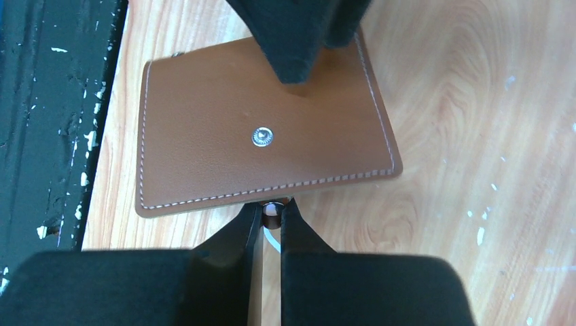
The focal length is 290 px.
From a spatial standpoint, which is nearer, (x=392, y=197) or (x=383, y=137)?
(x=383, y=137)

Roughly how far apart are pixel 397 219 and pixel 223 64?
11.7cm

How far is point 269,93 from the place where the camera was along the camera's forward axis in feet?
0.402

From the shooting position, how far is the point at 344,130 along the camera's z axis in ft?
0.373

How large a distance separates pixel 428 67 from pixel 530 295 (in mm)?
132

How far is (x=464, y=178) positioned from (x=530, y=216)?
39 millimetres

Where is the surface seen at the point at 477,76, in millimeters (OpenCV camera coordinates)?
(96, -42, 144)

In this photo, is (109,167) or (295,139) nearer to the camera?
(295,139)

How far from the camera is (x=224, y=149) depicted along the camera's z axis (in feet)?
0.378

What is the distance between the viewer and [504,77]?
0.143 metres

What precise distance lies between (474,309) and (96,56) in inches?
9.70

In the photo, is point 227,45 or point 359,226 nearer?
point 227,45

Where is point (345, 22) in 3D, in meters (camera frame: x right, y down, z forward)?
(0.024, -0.056, 0.118)

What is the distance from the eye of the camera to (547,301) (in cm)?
15.3

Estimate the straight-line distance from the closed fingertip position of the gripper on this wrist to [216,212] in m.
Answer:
0.035

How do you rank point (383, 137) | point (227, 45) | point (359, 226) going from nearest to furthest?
1. point (383, 137)
2. point (227, 45)
3. point (359, 226)

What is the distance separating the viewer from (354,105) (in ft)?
0.385

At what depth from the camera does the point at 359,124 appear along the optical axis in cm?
11.4

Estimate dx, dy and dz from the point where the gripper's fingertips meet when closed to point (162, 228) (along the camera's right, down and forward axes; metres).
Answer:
(-0.063, 0.018, 0.015)

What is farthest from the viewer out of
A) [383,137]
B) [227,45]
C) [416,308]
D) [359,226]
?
[359,226]

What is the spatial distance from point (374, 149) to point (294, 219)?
40mm

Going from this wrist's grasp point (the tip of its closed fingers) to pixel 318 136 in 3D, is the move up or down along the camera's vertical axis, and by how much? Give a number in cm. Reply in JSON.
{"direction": "up", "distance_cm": 2.9}

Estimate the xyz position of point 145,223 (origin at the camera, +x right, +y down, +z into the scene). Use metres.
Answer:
(-0.079, 0.035, 0.165)

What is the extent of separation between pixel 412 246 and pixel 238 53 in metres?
0.132

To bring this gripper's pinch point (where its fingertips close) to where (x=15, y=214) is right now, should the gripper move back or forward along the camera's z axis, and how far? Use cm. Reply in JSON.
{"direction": "forward", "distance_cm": 2.0}

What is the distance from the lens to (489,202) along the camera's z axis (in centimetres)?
15.0

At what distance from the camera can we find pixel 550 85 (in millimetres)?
142
